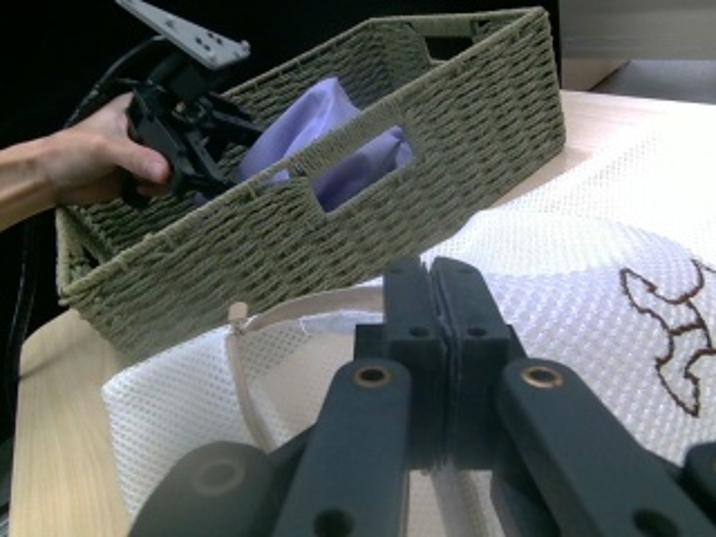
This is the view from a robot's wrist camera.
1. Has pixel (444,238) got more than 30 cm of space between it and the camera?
Yes.
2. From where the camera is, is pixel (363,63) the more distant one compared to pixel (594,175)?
Yes.
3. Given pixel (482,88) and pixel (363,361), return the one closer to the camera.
pixel (363,361)
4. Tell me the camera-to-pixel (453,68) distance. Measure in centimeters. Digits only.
33.4
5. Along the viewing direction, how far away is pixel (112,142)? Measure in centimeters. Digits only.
37.8
